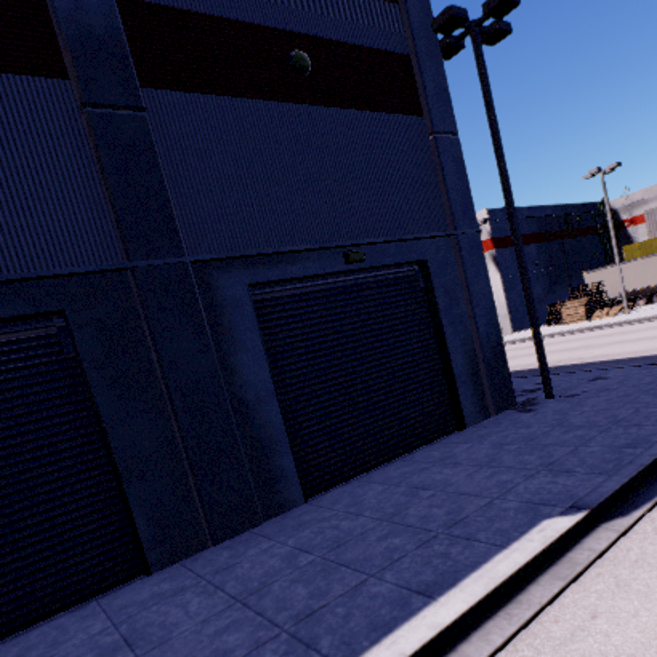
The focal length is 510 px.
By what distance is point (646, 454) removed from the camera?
292 inches

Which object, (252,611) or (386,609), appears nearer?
(386,609)

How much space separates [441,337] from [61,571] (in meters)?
9.29

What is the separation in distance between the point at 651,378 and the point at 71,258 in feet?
43.6

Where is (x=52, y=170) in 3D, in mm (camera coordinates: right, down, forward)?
(-4166, -2326, 8792)

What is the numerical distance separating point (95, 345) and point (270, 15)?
7.64m

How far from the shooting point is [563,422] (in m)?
10.7

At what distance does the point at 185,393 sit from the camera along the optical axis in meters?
8.98

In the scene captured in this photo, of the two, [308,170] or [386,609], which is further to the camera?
[308,170]

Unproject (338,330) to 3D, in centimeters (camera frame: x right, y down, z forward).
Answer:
(28, 12, 1156)

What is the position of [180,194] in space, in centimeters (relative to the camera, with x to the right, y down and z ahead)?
(-255, -227, 981)

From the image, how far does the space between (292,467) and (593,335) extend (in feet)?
81.0

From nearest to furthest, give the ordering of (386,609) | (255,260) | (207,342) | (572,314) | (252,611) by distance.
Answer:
(386,609) < (252,611) < (207,342) < (255,260) < (572,314)

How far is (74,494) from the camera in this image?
8.33 m

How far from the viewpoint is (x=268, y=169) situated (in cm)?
1089

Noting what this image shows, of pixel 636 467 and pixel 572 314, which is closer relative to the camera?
pixel 636 467

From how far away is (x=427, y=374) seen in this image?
42.0ft

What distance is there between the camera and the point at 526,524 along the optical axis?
6.21m

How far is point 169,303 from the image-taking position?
9128mm

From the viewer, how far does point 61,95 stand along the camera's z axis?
9.09 m

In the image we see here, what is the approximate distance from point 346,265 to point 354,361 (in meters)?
2.13

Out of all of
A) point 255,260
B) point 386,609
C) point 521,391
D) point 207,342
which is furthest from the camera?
point 521,391

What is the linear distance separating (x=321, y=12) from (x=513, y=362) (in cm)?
1844
